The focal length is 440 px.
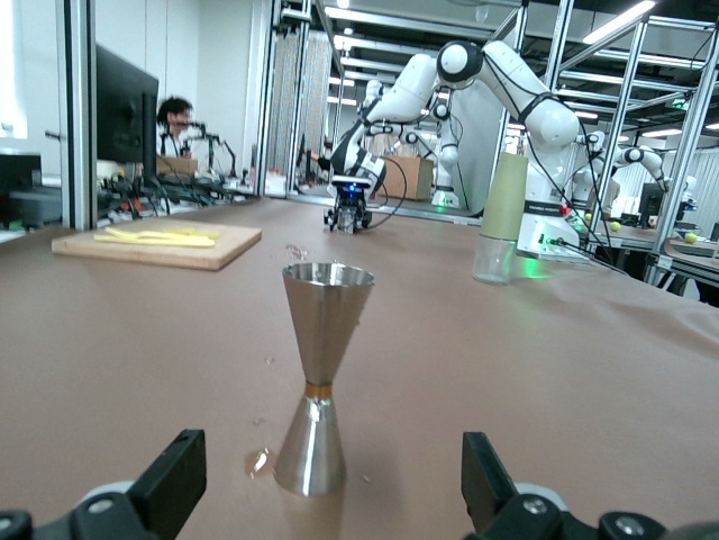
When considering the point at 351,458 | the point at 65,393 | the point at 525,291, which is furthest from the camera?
the point at 525,291

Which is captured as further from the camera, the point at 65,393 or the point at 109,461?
the point at 65,393

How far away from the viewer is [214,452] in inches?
9.78

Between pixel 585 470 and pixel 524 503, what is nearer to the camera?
pixel 524 503

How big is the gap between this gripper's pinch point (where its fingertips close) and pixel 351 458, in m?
0.11

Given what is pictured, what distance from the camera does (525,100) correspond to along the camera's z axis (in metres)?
1.01

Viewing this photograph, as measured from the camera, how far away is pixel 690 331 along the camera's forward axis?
63.9 cm

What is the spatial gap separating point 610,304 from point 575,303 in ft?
0.25

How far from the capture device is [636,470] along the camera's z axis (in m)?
0.28

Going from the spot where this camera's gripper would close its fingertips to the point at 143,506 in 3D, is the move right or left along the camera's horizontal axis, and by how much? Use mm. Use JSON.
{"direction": "left", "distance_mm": 47}

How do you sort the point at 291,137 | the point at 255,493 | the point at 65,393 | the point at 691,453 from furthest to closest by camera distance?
the point at 291,137 > the point at 691,453 > the point at 65,393 > the point at 255,493

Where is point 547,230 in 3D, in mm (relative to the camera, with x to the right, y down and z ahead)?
(509, -124, 1198)

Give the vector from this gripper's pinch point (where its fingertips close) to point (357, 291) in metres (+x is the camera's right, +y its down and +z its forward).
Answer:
(0.008, -0.054, 0.041)

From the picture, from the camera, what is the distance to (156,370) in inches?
13.05

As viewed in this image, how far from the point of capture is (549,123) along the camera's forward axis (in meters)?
1.02

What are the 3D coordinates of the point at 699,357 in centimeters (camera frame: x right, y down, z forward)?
(41.0, 10.0, 52.7)

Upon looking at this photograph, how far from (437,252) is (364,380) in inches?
29.77

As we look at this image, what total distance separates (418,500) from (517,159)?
0.66 metres

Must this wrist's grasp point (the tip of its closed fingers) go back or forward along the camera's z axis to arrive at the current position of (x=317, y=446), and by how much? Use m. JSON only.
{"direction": "forward", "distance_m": 0.069}

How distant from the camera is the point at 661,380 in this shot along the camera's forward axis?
440 millimetres

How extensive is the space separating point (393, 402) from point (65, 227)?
2.469ft

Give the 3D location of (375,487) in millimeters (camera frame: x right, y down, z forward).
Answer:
(7, 116, 237)

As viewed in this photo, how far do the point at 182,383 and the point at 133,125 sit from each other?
54.09 inches

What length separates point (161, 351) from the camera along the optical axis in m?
0.36

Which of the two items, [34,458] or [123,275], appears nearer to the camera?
[34,458]

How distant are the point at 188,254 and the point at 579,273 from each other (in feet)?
2.81

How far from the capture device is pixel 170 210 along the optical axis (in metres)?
1.23
